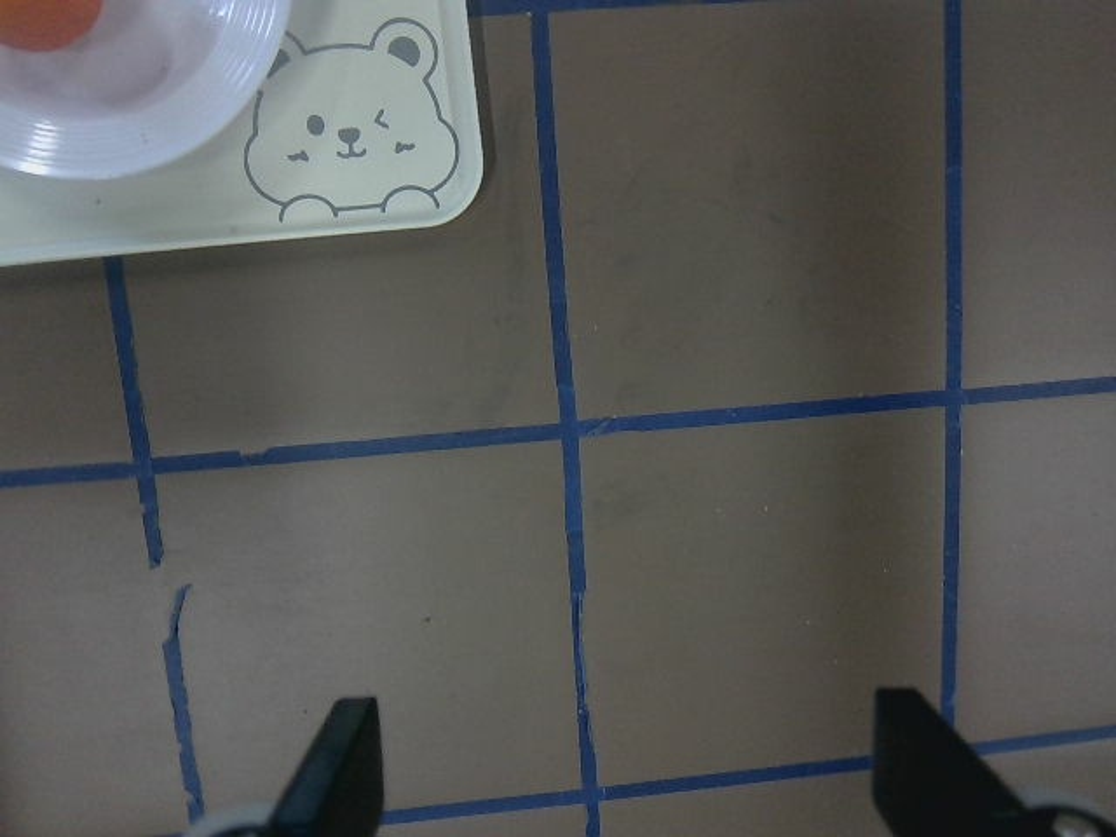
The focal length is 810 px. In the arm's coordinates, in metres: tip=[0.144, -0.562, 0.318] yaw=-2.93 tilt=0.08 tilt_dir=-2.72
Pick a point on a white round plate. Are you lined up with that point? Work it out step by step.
White round plate: pixel (117, 103)
Going straight down, the gripper lands at: (540, 465)
Error right in the picture ~ -0.221 m
Error up in the picture ~ 0.206 m
Picture right, in the arm's axes = (cos(yaw), sin(yaw)) = (cos(-2.93), sin(-2.93)) = (-0.978, -0.210)
Picture up, in the arm's axes = (-sin(yaw), cos(yaw)) = (0.210, -0.978)
Move = error right * picture right + error up * picture up = -0.221 * (-0.978, -0.210) + 0.206 * (0.210, -0.978) = (0.259, -0.155) m
Target = tip + move = (0.144, -0.562) + (0.259, -0.155) = (0.403, -0.717) m
Length of the move = sqrt(0.259**2 + (-0.155)**2) = 0.302 m
Lined up (within 0.02 m)? 0.302 >= 0.02, so no
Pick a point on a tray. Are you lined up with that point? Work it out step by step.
Tray: pixel (358, 135)
Going straight down, the gripper lands at: (540, 465)
Error right in the picture ~ -0.095 m
Error up in the picture ~ 0.189 m
Picture right, in the arm's axes = (cos(yaw), sin(yaw)) = (cos(-2.93), sin(-2.93)) = (-0.978, -0.210)
Picture up, in the arm's axes = (-sin(yaw), cos(yaw)) = (0.210, -0.978)
Move = error right * picture right + error up * picture up = -0.095 * (-0.978, -0.210) + 0.189 * (0.210, -0.978) = (0.133, -0.165) m
Target = tip + move = (0.144, -0.562) + (0.133, -0.165) = (0.277, -0.727) m
Length of the move = sqrt(0.133**2 + (-0.165)**2) = 0.212 m
Lined up (within 0.02 m)? 0.212 >= 0.02, so no
